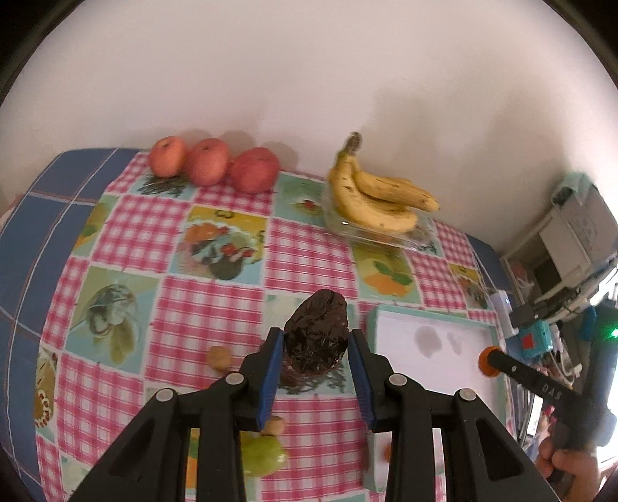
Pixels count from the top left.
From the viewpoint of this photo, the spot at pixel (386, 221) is 32.8 cm away.
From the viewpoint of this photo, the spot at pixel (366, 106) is 32.2 cm away.
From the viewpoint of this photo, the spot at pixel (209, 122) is 32.9 cm away.
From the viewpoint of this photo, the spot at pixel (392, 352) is 28.4 cm away.
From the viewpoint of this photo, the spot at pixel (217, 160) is 30.5 cm away.
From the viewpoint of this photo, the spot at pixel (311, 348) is 11.7 cm away.
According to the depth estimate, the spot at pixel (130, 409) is 15.3 cm from the camera.
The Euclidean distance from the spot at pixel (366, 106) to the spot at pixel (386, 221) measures 20.6 cm.
